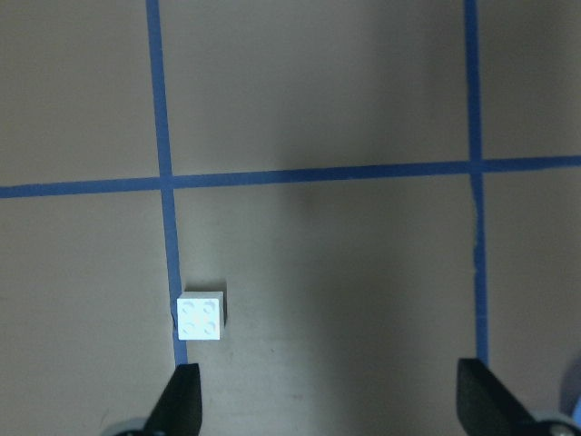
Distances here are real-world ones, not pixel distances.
Quick check: how far is point (x=116, y=39) from point (x=509, y=163)? No need to be exact.
Answer: Around 32 cm
Quick check: how far is point (x=538, y=193) from point (x=377, y=45)? No need to be exact.
Answer: Around 17 cm
Quick check: how far is point (x=377, y=124) from point (x=328, y=409)? No need to be exact.
Answer: Around 23 cm
From where this photo was taken, how far away is point (x=377, y=45)? No need to be exact.
Answer: Around 32 cm
